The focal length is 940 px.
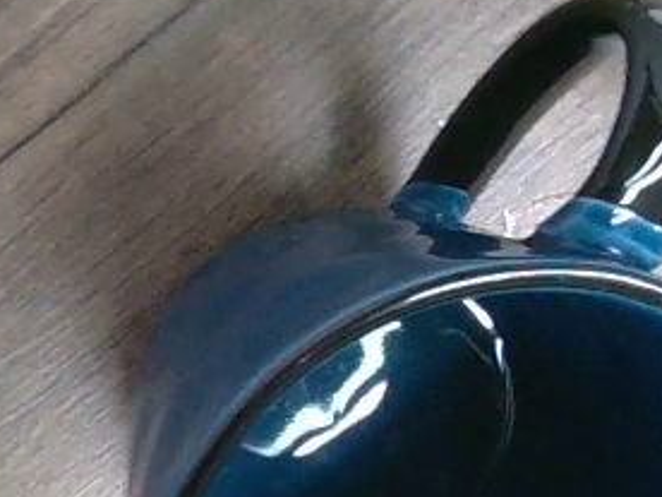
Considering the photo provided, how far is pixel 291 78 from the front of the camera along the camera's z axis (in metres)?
0.180

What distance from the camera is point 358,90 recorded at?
18.4 centimetres

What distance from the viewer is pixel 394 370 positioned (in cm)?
18.1

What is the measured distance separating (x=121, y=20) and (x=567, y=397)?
0.103 metres

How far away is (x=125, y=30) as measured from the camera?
0.171 metres

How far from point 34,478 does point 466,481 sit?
8.6 centimetres

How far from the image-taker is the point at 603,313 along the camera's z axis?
13.3 cm

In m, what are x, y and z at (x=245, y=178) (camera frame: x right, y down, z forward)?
(-0.017, -0.013, 0.181)

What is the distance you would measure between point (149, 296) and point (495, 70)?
7.6 centimetres

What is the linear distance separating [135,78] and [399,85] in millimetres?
50

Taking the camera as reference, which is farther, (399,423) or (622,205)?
(399,423)

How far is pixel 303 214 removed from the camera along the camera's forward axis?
0.185m

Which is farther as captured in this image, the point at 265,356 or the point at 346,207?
the point at 346,207

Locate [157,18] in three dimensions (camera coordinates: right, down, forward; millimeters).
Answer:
(-32, -41, 172)

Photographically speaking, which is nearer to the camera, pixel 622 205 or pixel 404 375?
pixel 622 205

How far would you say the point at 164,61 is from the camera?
0.174m

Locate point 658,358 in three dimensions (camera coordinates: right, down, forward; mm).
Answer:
(43, 15, 129)

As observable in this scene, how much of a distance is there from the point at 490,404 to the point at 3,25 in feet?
0.376

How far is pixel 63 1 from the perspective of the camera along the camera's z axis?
0.551 ft

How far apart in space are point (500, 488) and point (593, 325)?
5.3 centimetres

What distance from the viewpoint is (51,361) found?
177mm
